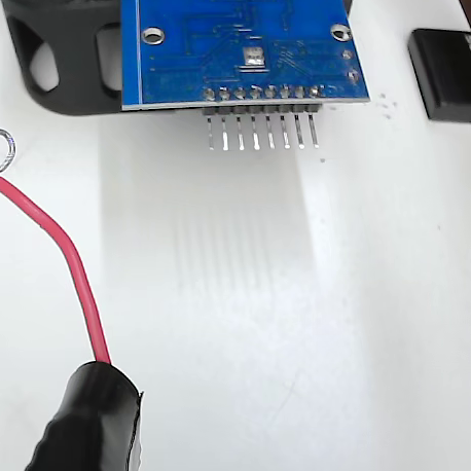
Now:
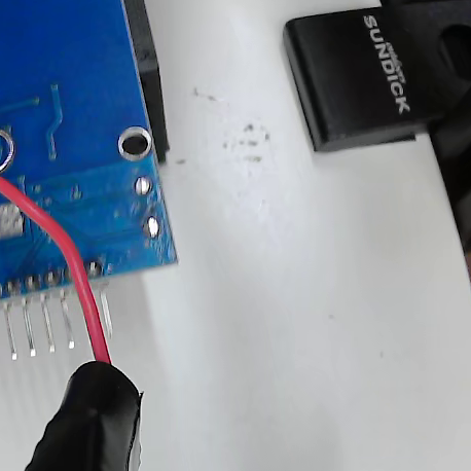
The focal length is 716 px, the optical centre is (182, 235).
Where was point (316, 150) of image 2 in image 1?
[429, 117]
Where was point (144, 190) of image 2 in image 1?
[348, 57]
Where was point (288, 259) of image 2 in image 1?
[407, 184]
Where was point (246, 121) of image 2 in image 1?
[379, 91]
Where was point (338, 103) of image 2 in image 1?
[448, 84]
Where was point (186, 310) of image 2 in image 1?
[331, 206]
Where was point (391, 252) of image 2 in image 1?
out of view
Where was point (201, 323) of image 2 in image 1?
[342, 217]
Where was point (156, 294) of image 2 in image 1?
[309, 192]
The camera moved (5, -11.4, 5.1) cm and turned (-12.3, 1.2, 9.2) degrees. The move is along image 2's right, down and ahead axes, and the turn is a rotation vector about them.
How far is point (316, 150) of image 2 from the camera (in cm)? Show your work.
Match in image 1: (429, 117)
Lens distortion: too large to triangulate
Depth ≈ 25.6 cm
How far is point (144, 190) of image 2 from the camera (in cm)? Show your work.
Match in image 1: (348, 57)
Lens distortion: too large to triangulate
Depth ≈ 17.6 cm
